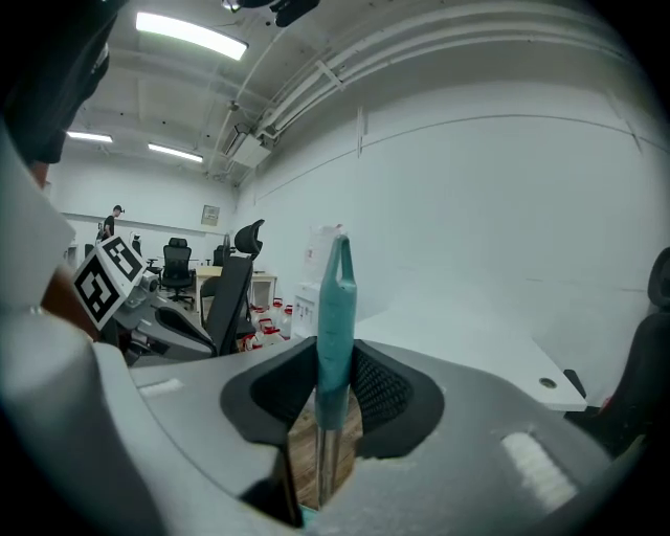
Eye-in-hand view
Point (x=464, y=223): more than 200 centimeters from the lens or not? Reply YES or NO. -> NO.
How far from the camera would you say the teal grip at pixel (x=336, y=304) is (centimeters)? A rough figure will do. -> Its depth is about 8 centimeters.
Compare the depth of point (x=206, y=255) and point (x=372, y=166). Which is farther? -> The more distant is point (x=206, y=255).
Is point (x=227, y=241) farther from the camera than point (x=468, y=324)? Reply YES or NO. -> YES.
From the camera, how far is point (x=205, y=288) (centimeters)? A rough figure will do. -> The depth is 115 centimeters.
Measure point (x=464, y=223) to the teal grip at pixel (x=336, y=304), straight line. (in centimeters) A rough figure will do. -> They're about 100 centimeters apart.
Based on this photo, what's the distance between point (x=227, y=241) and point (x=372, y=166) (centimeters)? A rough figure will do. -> Around 339 centimeters, point to point.
